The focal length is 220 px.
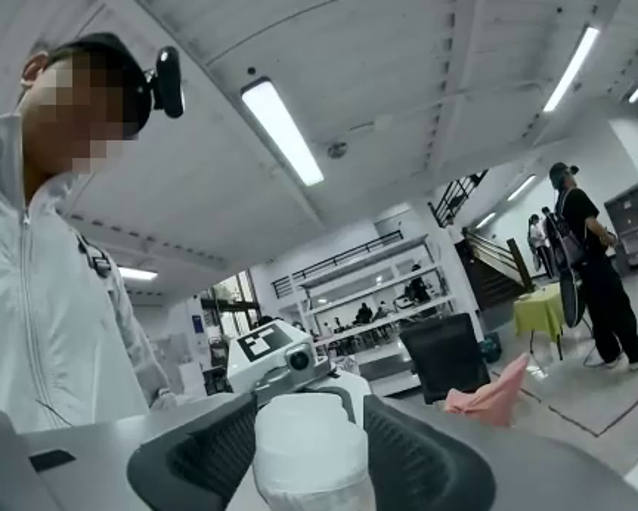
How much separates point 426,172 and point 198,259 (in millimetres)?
4285

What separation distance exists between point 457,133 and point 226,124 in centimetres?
306.8

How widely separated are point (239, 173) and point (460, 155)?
3.556 meters

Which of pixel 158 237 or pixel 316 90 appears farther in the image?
pixel 158 237

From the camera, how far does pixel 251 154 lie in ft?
7.417

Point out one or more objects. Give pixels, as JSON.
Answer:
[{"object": "lid", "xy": [310, 439]}]

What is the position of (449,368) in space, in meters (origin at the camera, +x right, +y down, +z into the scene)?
(0.980, 0.805, 1.389)

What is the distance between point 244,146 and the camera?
2.125 metres

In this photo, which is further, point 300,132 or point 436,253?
point 436,253

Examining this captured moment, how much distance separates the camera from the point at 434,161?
10.421ft

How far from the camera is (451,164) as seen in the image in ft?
11.537

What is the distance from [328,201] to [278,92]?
96.77 inches

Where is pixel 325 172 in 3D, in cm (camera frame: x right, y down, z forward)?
(9.4, -113.3, 298.5)

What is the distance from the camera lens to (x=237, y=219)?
3271 mm

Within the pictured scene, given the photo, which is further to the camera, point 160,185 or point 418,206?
point 418,206

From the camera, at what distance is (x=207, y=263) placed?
3970 millimetres

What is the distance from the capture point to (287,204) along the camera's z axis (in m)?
3.398

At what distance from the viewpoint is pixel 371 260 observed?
10.951 feet
